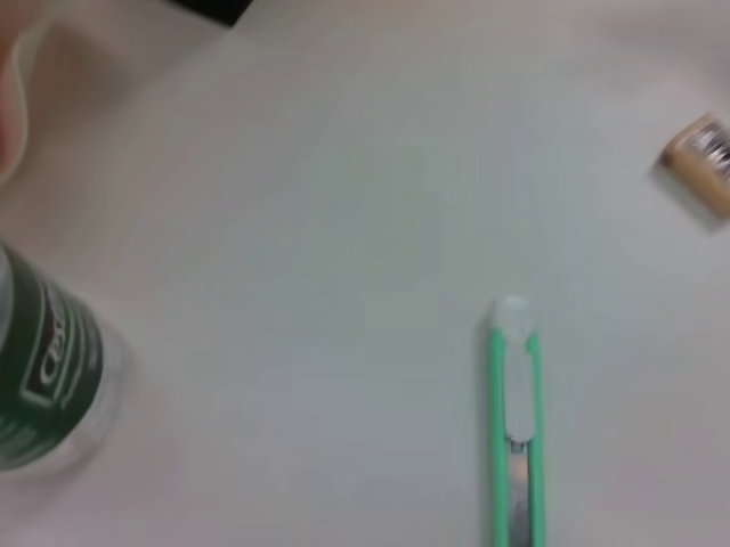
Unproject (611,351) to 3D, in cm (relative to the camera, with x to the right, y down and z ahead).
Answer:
(8.6, 2.5, 23.7)

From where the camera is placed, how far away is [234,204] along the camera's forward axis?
0.880 ft

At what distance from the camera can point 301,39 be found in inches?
11.74

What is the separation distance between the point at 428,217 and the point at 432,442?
8.4 centimetres

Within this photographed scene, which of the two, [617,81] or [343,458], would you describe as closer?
[343,458]

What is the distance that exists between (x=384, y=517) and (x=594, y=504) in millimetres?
65

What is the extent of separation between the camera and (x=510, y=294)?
247mm

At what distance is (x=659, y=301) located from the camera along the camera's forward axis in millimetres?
243

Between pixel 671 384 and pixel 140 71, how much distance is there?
0.784 ft

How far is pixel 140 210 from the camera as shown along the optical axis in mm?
269

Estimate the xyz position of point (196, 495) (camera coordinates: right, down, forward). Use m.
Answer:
(-0.052, 0.071, 0.227)

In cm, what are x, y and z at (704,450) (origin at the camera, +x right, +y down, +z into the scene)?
(11.0, 5.5, 22.3)

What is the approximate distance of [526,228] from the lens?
10.11 inches

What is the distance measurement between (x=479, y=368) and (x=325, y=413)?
5.4 centimetres

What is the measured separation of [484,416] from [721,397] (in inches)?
3.04

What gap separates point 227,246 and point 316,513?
102mm

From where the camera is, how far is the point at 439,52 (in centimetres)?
29.1

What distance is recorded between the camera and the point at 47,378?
7.39 inches

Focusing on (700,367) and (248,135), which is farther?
(248,135)

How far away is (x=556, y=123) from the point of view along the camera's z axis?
27.4 cm
